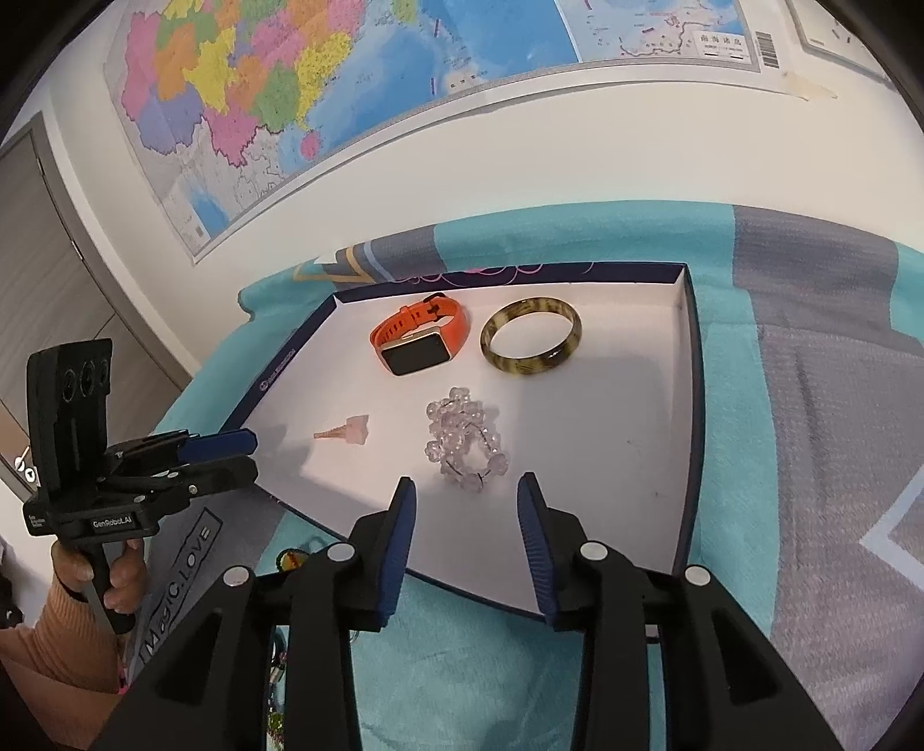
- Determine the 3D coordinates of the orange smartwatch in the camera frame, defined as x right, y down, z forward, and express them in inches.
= [-1.5, -1.1, 8.5]
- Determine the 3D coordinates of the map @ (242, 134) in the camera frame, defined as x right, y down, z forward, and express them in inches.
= [-10.9, -12.9, 11.0]
